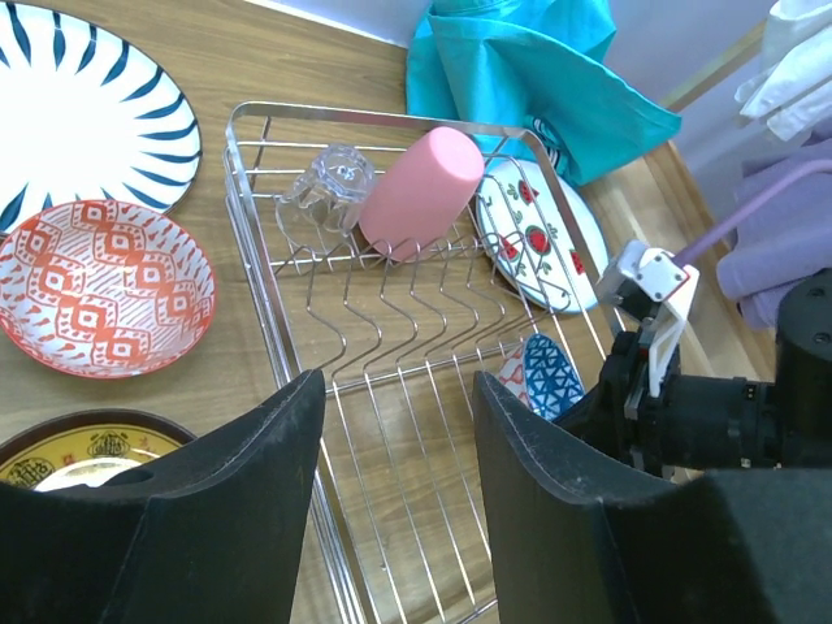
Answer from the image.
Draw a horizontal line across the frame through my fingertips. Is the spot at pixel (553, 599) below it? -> yes
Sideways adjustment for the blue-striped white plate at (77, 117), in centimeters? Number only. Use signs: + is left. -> 25.5
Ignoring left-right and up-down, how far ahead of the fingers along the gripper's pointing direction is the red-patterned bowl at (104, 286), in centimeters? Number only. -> 15.7
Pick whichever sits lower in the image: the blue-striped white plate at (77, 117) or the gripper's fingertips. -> the gripper's fingertips
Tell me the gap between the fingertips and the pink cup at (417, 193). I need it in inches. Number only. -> 11.4
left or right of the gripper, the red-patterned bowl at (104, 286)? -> left
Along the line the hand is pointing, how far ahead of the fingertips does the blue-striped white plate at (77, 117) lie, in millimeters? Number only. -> 284
